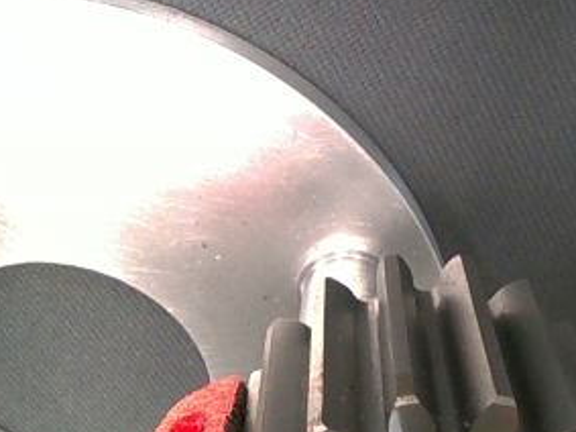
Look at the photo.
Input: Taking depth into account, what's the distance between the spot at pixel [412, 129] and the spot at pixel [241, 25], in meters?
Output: I'd say 0.030 m.
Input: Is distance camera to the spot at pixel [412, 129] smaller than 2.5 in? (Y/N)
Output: N
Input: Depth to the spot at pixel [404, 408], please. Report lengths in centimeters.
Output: Around 7.2 cm.
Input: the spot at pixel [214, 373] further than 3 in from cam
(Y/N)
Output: Y
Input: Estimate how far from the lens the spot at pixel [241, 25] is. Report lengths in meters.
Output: Roughly 0.114 m.
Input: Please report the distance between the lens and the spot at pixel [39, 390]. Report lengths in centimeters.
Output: Looks like 15.0 cm.
